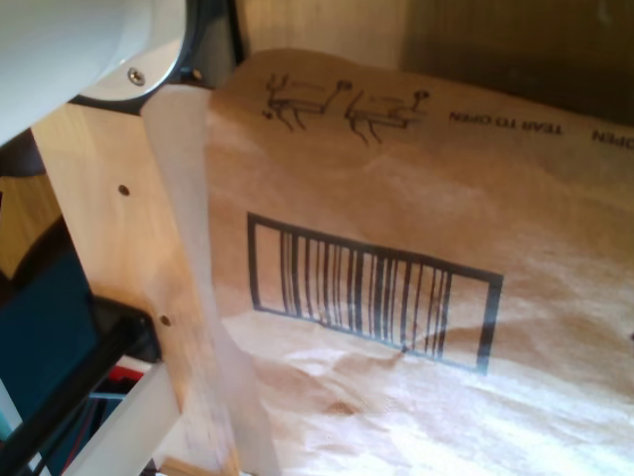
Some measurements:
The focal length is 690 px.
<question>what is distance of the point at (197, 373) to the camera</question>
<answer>Approximately 17.9 inches.</answer>
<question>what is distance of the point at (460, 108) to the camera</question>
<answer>Approximately 6.9 inches.</answer>
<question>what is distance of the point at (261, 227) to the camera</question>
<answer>Approximately 7.9 inches.</answer>
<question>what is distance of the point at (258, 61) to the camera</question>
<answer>Approximately 7.8 inches.</answer>
